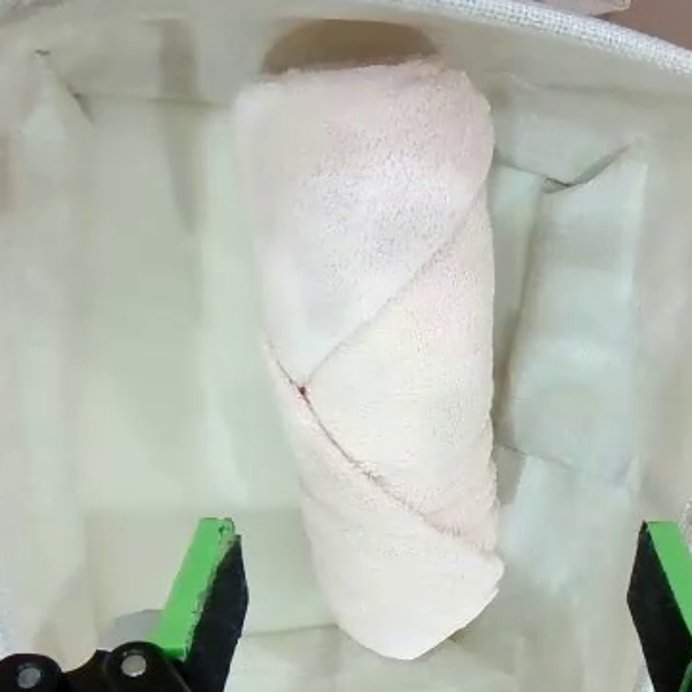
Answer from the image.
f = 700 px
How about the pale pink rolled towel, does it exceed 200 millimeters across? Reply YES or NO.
NO.
